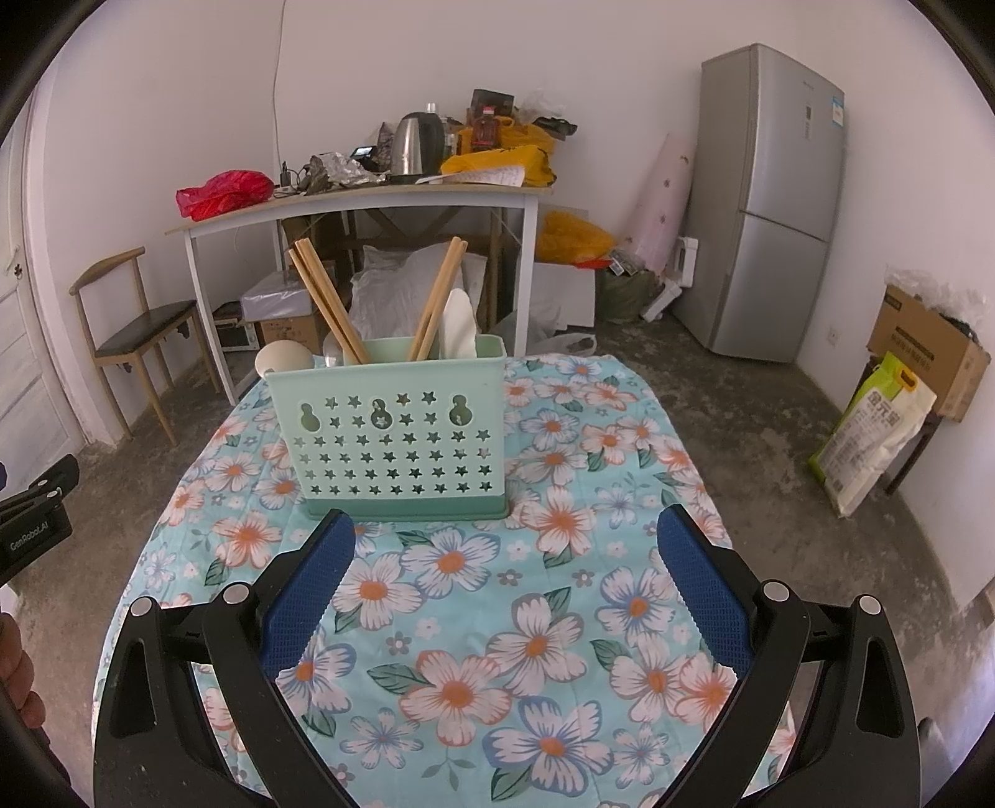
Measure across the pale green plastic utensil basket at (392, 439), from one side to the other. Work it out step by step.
True size ≈ 15.1 cm
Opposite edges: (384, 338), (390, 520)
Size in pixels = √((390 - 384)² + (520 - 338)²) = 182 px
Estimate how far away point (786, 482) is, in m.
1.03
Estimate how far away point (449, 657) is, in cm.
21.2
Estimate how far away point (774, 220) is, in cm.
124.6
